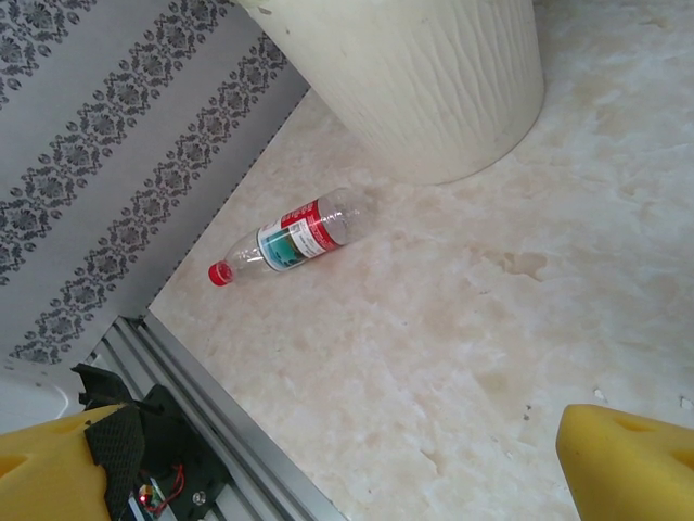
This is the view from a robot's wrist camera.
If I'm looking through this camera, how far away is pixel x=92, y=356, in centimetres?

72.1cm or so.

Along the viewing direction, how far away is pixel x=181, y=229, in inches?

30.1in, roughly.

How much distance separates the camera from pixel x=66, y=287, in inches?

That's 26.3in.

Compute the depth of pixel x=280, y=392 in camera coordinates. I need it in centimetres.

I'd say 47.2cm.

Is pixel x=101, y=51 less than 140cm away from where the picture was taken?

Yep

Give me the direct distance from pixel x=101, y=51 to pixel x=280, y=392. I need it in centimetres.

I get 54.4cm.

